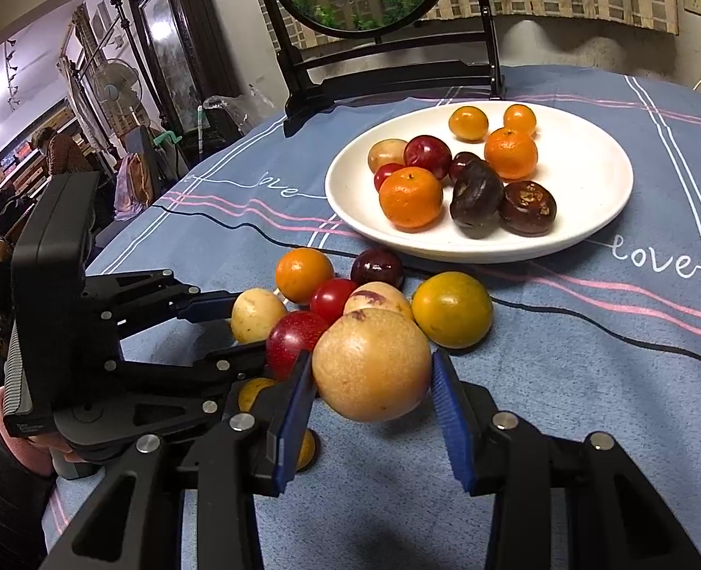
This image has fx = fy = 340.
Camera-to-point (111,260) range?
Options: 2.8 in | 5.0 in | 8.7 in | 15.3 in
15.3 in
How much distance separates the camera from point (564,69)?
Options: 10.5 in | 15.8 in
15.8 in
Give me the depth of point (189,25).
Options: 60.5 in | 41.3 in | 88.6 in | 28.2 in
41.3 in
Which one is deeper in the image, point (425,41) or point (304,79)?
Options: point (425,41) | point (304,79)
point (304,79)
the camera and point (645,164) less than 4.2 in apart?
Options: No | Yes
No
